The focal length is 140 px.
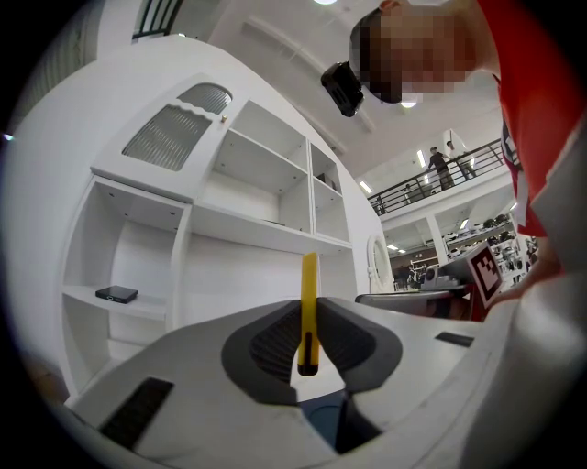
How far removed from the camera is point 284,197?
0.70 m

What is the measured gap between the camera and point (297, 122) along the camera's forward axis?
121.5 cm

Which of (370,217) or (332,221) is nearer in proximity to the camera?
(332,221)

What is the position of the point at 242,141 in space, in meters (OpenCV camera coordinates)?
(-0.194, -0.334, 0.424)

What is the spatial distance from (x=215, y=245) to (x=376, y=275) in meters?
1.34

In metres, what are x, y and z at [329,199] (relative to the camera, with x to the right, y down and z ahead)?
(0.190, -0.202, 0.768)

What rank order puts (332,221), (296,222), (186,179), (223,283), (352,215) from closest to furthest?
(186,179) < (223,283) < (296,222) < (332,221) < (352,215)

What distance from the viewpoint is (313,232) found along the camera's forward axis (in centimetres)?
51.2

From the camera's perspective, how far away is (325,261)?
745 millimetres

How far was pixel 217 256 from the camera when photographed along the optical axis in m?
0.48

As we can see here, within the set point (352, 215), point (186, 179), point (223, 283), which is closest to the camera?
point (186, 179)

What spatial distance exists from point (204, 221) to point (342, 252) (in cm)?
60.8

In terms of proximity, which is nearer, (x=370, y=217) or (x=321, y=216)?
(x=321, y=216)

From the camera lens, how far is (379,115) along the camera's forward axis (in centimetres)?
275.8

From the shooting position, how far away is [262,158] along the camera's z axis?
509 mm

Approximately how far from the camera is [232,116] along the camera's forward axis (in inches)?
14.88

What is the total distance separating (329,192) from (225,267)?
0.61m

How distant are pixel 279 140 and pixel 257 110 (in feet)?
0.69

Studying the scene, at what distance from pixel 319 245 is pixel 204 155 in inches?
20.17

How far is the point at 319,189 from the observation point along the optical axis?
27.02 inches

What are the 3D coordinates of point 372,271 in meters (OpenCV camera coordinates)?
(0.717, 0.352, 1.186)

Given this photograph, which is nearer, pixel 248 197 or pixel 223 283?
pixel 223 283

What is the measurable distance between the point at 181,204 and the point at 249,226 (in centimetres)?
19.0
